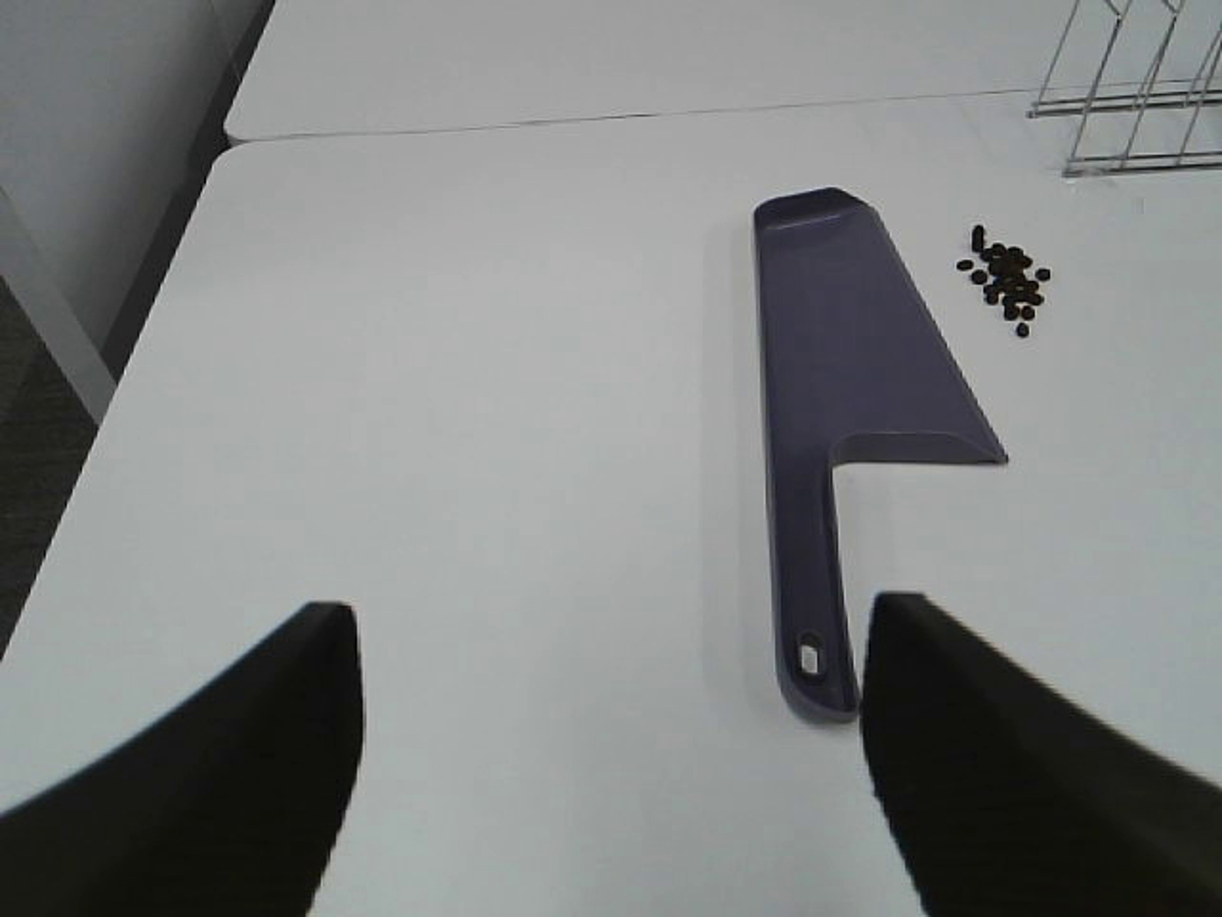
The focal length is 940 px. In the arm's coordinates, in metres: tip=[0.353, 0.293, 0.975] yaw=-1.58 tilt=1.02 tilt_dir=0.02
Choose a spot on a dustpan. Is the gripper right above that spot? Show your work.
Dustpan: at (841, 365)
Spot straight below the gripper: below the image
Error right in the image ≈ 0.112 m
Error up in the image ≈ 0.260 m
Image right, in the arm's axes = (cos(yaw), sin(yaw)) = (cos(-1.58), sin(-1.58)) = (-0.009, -1.000)
Image up, in the arm's axes = (-sin(yaw), cos(yaw)) = (1.000, -0.009)
Move = error right × image right + error up × image up = 0.112 × (-0.009, -1.000) + 0.260 × (1.000, -0.009) = (0.259, -0.114) m
New position = tip + move = (0.353, 0.293) + (0.259, -0.114) = (0.612, 0.179) m
Distance to move = √(0.259² + (-0.114)²) = 0.283 m
Lined up (within 0.02 m)? 0.283 ≥ 0.02, so no
